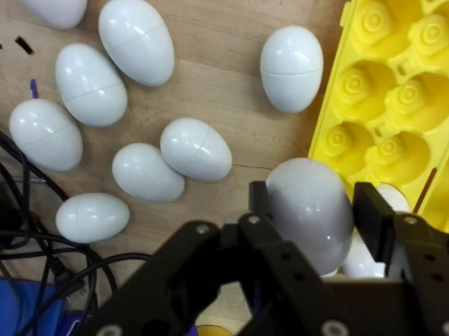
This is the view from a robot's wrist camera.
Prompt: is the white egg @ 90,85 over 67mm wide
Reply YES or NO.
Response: NO

